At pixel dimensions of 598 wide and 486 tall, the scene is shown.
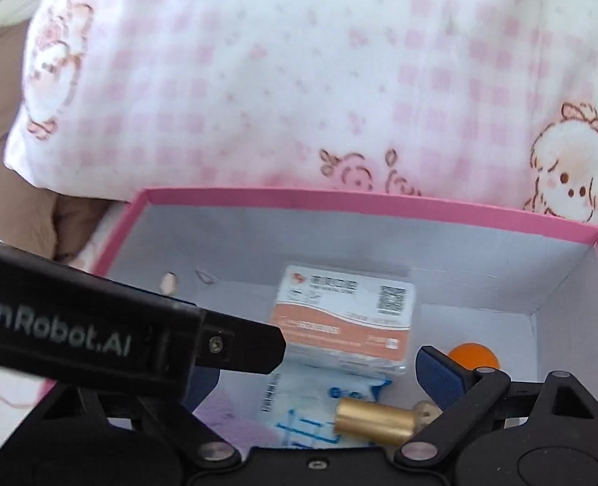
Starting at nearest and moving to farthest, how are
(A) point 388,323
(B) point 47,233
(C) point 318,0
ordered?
(A) point 388,323, (C) point 318,0, (B) point 47,233

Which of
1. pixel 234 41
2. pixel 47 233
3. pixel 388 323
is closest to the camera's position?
pixel 388 323

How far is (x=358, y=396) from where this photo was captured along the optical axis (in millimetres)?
188

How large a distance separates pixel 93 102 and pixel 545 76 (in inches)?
14.22

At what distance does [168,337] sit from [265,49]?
0.233 m

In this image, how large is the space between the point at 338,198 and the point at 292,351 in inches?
3.61

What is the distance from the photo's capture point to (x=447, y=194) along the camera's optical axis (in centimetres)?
22.3

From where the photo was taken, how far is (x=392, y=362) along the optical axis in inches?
6.77

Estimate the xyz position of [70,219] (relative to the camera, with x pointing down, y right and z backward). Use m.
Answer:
(-0.033, -0.265, -0.335)

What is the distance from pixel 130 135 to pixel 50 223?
165 millimetres

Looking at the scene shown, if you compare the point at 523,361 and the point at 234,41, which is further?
the point at 234,41

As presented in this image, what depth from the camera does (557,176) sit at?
20.0cm

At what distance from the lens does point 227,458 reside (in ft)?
0.173

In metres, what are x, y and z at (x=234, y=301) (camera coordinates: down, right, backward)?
(0.047, -0.052, -0.271)

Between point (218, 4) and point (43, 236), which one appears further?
point (43, 236)

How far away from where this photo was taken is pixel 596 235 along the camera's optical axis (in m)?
0.137

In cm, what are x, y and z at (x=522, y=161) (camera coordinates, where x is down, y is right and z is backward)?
(-6.3, 15.8, -20.4)

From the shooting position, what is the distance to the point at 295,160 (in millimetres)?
256

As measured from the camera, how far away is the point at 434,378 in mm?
107

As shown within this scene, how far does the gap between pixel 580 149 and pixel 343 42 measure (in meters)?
0.197

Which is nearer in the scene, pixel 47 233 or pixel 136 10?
pixel 136 10

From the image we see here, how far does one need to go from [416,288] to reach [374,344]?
6.8 centimetres

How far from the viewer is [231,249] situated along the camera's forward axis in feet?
0.789
